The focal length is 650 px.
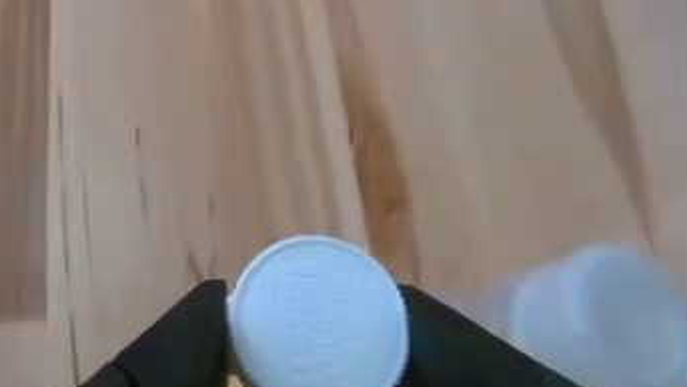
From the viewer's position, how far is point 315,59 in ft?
0.69

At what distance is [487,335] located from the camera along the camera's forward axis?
0.09m

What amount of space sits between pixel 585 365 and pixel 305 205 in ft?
0.28

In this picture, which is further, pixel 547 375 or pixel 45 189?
pixel 45 189

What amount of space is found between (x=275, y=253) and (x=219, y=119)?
9.9 centimetres

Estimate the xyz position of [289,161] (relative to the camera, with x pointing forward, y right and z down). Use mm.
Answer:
(189, -16, -9)

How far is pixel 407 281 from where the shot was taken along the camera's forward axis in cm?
18.7

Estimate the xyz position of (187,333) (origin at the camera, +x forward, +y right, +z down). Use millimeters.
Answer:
(82, -20, 18)

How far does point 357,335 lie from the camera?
0.300ft

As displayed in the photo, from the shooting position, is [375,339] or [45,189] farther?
[45,189]

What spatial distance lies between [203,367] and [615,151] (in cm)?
20.4

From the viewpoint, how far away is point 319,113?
20.0 cm

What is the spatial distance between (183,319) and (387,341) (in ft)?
0.09

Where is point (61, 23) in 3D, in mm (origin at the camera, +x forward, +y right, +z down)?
(178, -81, -49)

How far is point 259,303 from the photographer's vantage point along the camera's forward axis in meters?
0.09

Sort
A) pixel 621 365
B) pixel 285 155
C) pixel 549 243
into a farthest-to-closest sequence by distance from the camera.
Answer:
pixel 549 243 > pixel 285 155 > pixel 621 365

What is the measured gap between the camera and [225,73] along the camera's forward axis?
0.19 meters

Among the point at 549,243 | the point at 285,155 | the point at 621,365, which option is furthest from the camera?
the point at 549,243

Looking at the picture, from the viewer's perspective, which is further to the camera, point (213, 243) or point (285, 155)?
point (285, 155)

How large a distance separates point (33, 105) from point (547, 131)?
0.17m

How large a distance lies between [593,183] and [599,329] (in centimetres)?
11.3

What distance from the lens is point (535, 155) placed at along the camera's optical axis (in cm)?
22.8

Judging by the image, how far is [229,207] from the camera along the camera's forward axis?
17.5 centimetres
